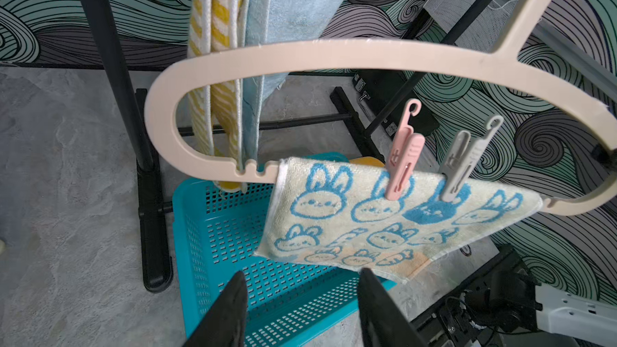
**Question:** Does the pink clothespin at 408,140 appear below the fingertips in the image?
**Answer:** no

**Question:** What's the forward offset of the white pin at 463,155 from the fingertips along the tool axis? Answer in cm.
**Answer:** 10.9 centimeters

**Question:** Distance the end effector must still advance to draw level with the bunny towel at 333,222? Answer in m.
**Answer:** 0.107 meters

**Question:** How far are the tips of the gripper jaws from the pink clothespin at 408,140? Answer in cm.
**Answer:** 13.0 centimeters

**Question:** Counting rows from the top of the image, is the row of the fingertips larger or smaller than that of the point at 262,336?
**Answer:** smaller

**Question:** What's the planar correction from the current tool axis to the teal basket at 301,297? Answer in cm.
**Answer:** 0.3 centimeters to the left / 33.5 centimeters down

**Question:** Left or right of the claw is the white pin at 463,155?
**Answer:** right

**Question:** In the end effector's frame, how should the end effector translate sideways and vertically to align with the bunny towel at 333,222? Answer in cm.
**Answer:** 2.9 centimeters to the right / 7.6 centimeters down

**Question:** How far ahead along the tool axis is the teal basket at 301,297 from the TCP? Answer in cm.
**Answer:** 19.7 centimeters

